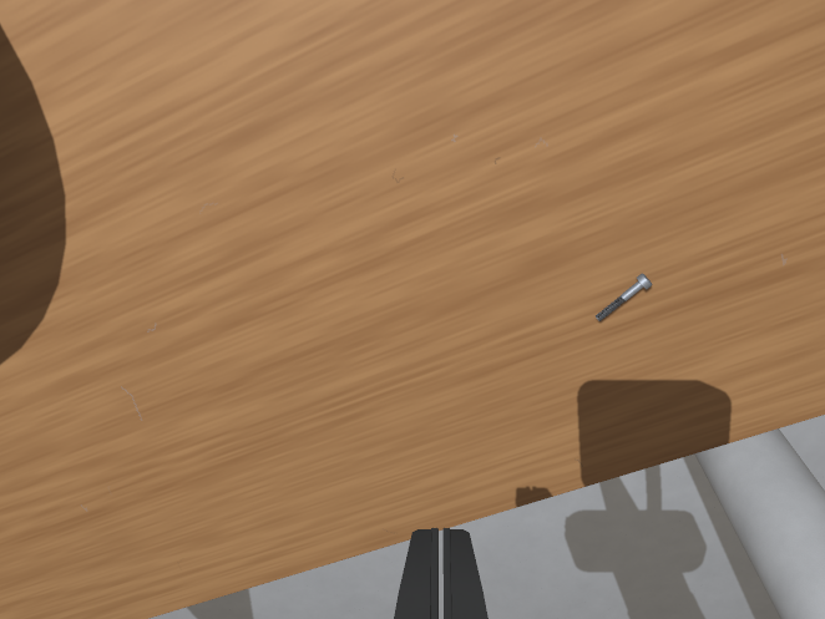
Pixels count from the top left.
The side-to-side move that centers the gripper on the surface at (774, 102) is 105 millimetres to the right.
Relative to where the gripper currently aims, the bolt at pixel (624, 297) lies 67 millimetres to the right and 9 millimetres up.
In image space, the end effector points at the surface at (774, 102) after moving up.
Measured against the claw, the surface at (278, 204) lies left.
